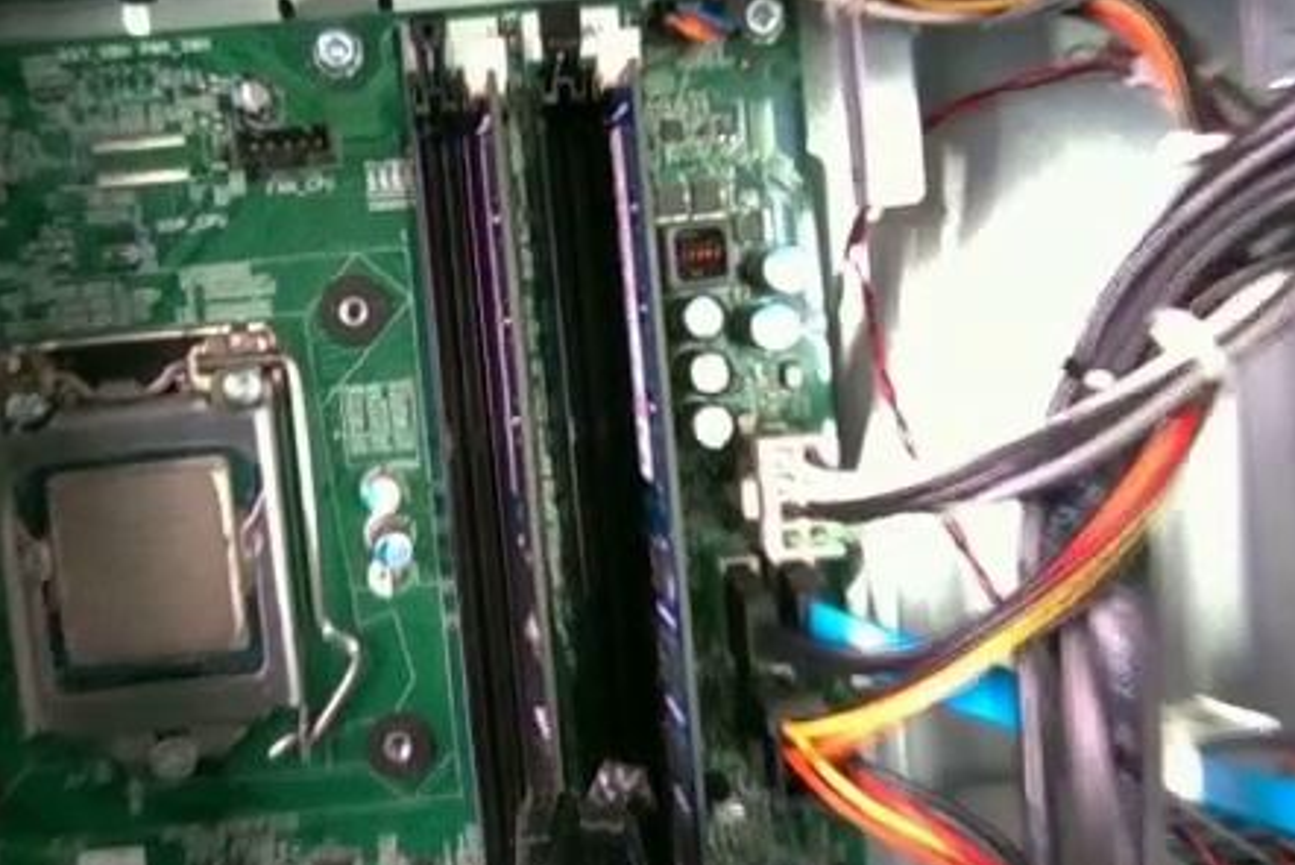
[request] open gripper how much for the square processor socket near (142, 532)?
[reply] Approx. 3.1 centimeters
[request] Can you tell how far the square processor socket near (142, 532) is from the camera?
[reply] Approx. 19.1 centimeters
